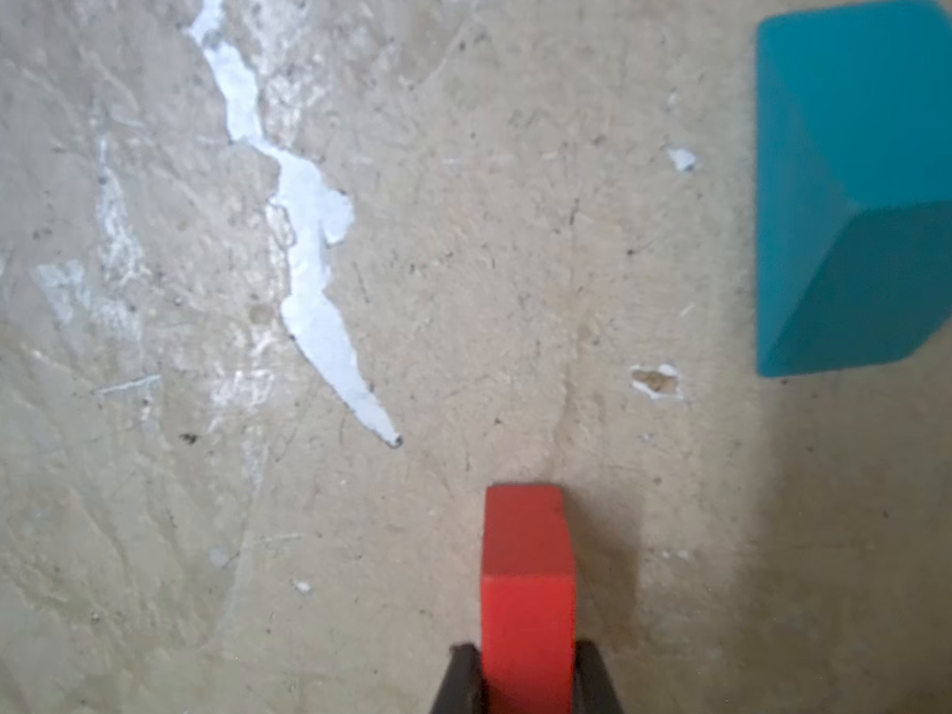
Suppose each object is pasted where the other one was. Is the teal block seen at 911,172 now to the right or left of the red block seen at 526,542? left
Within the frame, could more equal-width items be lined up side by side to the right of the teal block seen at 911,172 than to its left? no
